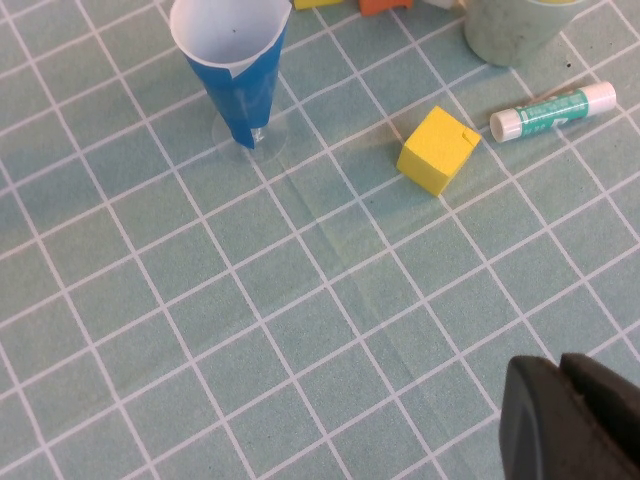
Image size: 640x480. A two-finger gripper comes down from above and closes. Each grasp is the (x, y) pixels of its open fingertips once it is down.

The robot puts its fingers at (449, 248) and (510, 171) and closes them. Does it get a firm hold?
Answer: No

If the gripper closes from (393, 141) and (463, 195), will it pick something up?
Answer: Yes

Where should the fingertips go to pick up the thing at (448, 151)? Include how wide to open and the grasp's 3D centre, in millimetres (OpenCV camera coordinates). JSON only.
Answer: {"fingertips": [[399, 136], [470, 186]], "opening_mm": 58, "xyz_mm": [74, -56, 401]}

